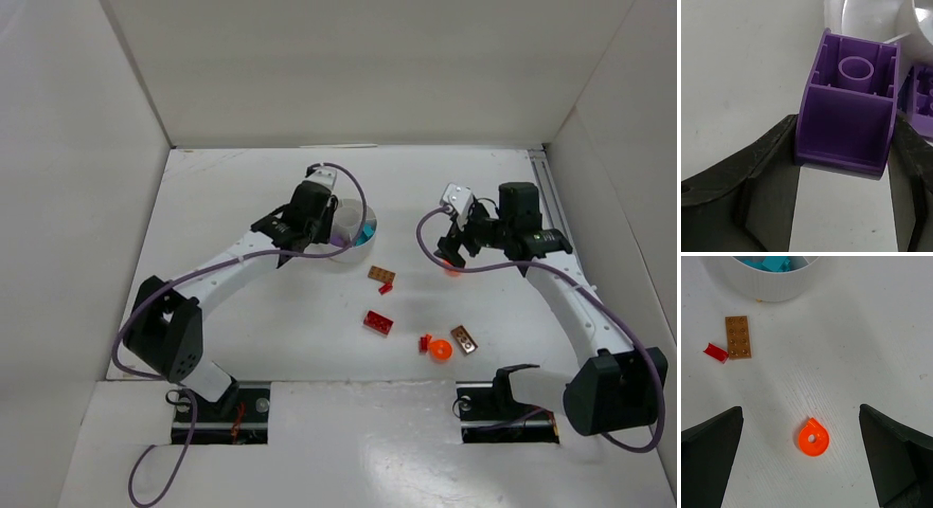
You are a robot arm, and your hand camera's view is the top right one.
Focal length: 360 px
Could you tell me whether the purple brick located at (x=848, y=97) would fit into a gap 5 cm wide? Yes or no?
Yes

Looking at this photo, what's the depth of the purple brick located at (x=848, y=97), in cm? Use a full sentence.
The z-distance from the camera to the purple brick located at (x=848, y=97) is 12.3 cm.

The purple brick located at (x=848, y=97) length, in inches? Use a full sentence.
Tip to tip, the purple brick located at (x=848, y=97) measures about 2.1 in.

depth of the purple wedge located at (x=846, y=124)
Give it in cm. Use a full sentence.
The distance between the lens and the purple wedge located at (x=846, y=124) is 12.6 cm.

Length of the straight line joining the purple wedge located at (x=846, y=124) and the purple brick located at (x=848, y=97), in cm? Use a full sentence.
The purple brick located at (x=848, y=97) lies at a distance from the purple wedge located at (x=846, y=124) of about 1.0 cm.

